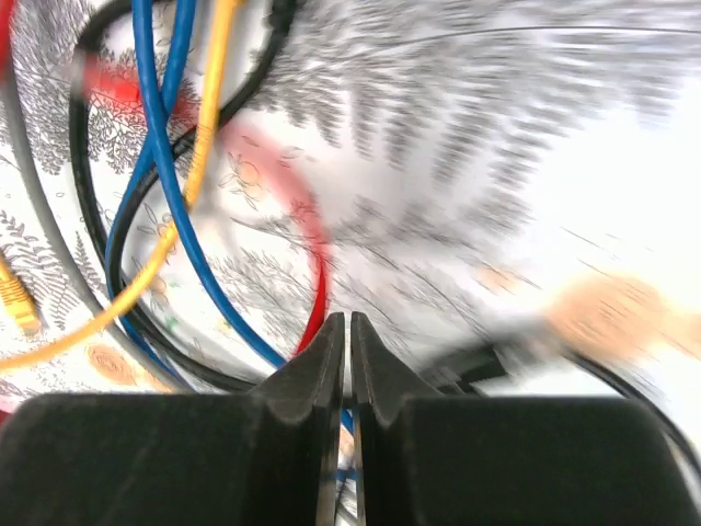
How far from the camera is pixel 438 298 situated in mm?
183

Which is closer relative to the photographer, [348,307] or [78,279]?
[348,307]

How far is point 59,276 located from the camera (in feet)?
0.825

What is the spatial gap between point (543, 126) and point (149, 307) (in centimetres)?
21.6

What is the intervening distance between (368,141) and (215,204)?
77 millimetres

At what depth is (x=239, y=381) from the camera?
0.250m

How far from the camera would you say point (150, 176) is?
0.604 feet

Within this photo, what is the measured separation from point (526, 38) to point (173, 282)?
19.1cm

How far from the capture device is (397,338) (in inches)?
7.94

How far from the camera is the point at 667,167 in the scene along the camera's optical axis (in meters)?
0.133

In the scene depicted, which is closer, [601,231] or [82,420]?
[82,420]

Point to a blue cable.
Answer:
(162, 132)

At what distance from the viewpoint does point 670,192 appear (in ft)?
0.447

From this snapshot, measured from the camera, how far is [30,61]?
0.588 ft

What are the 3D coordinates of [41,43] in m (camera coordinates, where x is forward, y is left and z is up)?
(0.173, 0.126, 0.091)

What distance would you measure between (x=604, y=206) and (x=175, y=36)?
158mm

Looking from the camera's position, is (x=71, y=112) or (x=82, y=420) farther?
(x=71, y=112)

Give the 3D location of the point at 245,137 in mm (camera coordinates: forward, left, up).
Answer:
(169, 41, 51)
